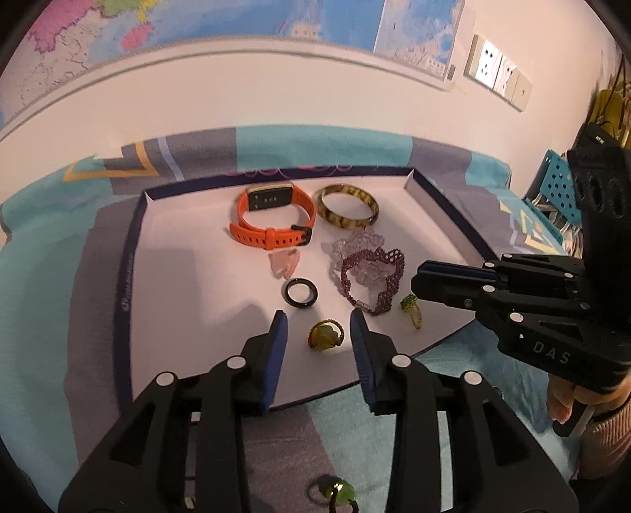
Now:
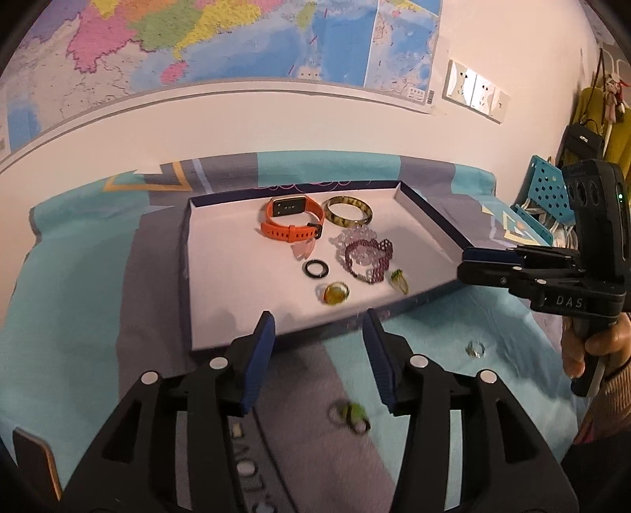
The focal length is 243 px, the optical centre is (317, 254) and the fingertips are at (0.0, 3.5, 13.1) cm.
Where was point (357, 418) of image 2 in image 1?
[343, 500]
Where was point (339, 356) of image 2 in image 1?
[326, 421]
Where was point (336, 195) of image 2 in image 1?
[334, 183]
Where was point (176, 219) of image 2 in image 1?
[128, 216]
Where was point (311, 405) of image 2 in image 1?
[287, 480]
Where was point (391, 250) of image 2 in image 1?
[403, 264]
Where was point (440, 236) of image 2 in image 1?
[460, 241]
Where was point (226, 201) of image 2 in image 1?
[190, 191]
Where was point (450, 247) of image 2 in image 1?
[472, 257]
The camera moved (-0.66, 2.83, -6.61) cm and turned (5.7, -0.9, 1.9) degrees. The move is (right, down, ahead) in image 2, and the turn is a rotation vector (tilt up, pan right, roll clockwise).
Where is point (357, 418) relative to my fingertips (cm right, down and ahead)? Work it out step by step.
Same point in image 1: (343, 500)
Lens distortion: too large to triangulate
Estimated depth ~ 12.8 cm
Right of the camera ~ 2.5 cm
Down from the camera ~ 10.4 cm
From the fingertips = (right, down, depth) - fingertips = (2.5, 10.4, 12.8) - (0.0, 3.5, 13.1) = (2.5, 6.9, -0.3) cm
If I closed now, would that point be between the fingertips? no
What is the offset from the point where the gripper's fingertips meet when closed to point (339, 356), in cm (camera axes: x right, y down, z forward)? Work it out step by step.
Same point in image 1: (326, 421)
Lens distortion: too large to triangulate
Estimated depth ~ 16.9 cm
Right of the camera ~ 1.6 cm
Down from the camera ~ 7.6 cm
From the fingertips = (right, down, depth) - fingertips = (1.6, 7.6, 16.9) - (0.0, 3.5, 13.1) = (1.6, 4.1, 3.8) cm
If I closed now, would that point be between the fingertips? no
